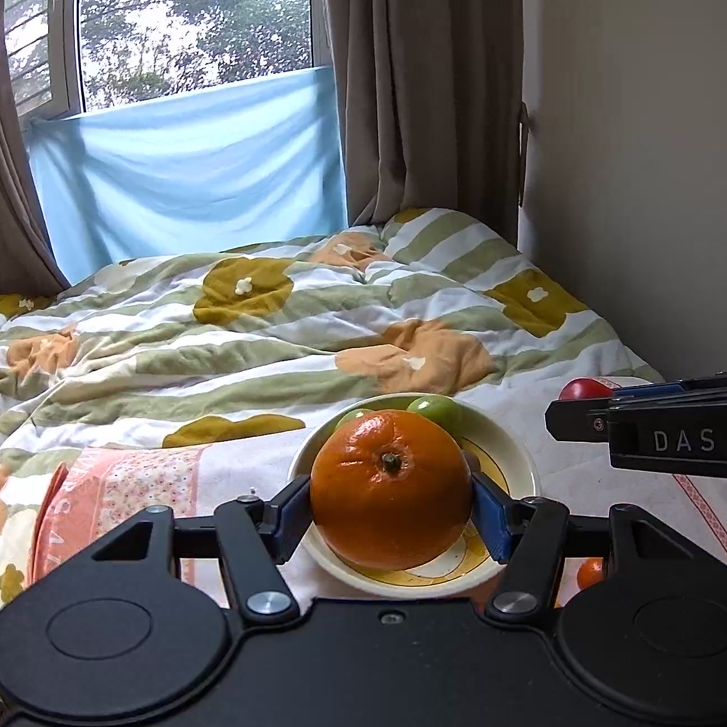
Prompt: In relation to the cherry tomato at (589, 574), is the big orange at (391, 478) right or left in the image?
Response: left

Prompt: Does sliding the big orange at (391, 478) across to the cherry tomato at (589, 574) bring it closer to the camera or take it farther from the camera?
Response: farther

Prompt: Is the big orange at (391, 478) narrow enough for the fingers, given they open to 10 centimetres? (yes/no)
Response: yes

